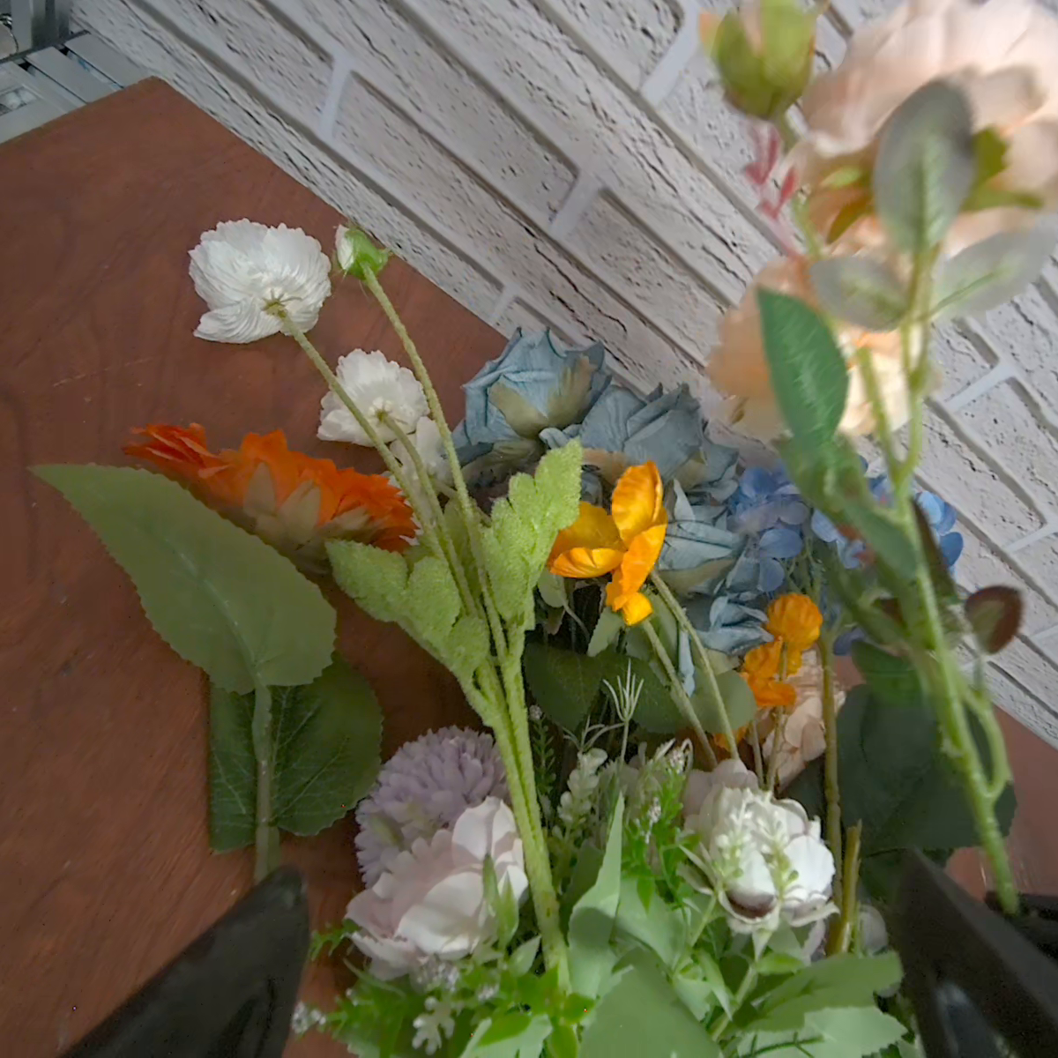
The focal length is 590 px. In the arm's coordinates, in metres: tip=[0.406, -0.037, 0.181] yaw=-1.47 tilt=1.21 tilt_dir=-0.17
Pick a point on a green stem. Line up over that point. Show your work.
Green stem: pixel (263, 692)
Where the gripper would land: (365, 962)
Gap right in the image: about -0.045 m
Gap up in the image: about 0.074 m
Image right, in the arm's axes = (cos(yaw), sin(yaw)) = (cos(-1.47), sin(-1.47)) = (0.101, -0.995)
Image up, in the arm's axes = (-sin(yaw), cos(yaw)) = (0.995, 0.101)
Move = gap right * image right + gap up * image up = -0.045 * (0.101, -0.995) + 0.074 * (0.995, 0.101) = (0.069, 0.052) m
Target = tip + move = (0.406, -0.037) + (0.069, 0.052) = (0.475, 0.015) m
Distance to move = sqrt(0.069^2 + 0.052^2) = 0.086 m
Lined up already (within 0.02 m)? 0.086 >= 0.02, so no
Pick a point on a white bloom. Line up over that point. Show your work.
White bloom: pixel (257, 266)
Where the gripper would land: (365, 962)
Gap right in the image: about -0.106 m
Gap up in the image: about 0.251 m
Image right, in the arm's axes = (cos(yaw), sin(yaw)) = (cos(-1.47), sin(-1.47)) = (0.101, -0.995)
Image up, in the arm's axes = (-sin(yaw), cos(yaw)) = (0.995, 0.101)
Move = gap right * image right + gap up * image up = -0.106 * (0.101, -0.995) + 0.251 * (0.995, 0.101) = (0.239, 0.131) m
Target = tip + move = (0.406, -0.037) + (0.239, 0.131) = (0.645, 0.094) m
Distance to move = sqrt(0.239^2 + 0.131^2) = 0.273 m
Lined up already (within 0.02 m)? 0.273 >= 0.02, so no
